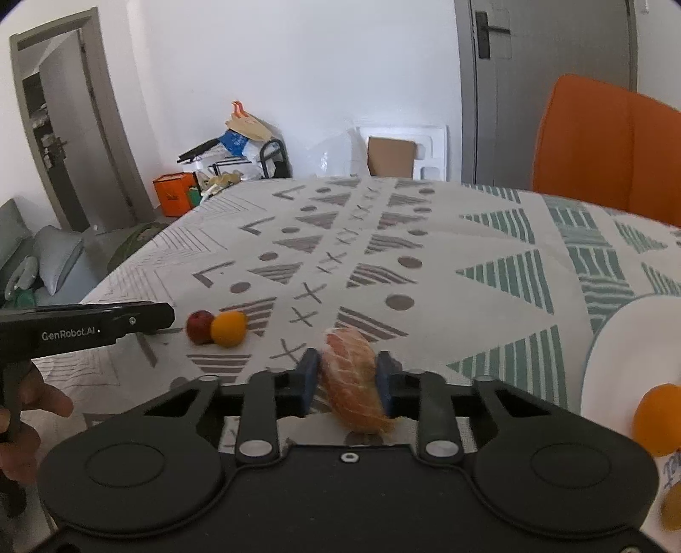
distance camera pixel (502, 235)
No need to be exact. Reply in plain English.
The distance from the camera to pixel (502, 235) is 256 mm.

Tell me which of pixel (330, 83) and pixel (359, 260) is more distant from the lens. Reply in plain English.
Out of pixel (330, 83) and pixel (359, 260), the one further from the camera is pixel (330, 83).

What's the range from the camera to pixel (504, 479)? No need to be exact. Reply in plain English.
The range from the camera to pixel (504, 479) is 44 mm.

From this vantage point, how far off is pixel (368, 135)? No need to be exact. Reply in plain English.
Relative to the camera, pixel (368, 135) sits at a depth of 1489 mm.

